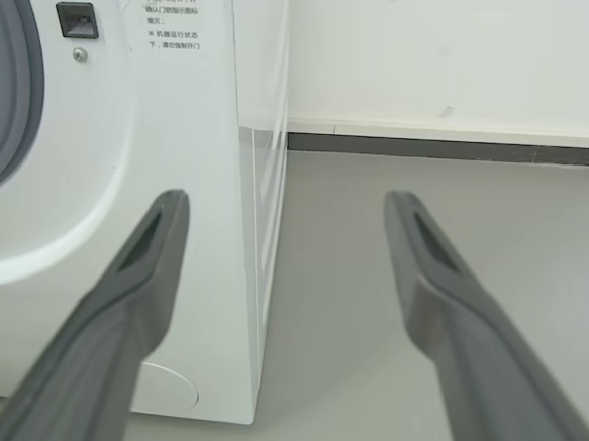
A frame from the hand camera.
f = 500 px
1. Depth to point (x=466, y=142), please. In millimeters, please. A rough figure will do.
990 mm.
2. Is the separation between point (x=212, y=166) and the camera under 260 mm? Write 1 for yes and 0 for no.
0
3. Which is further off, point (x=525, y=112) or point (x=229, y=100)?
Point (x=525, y=112).
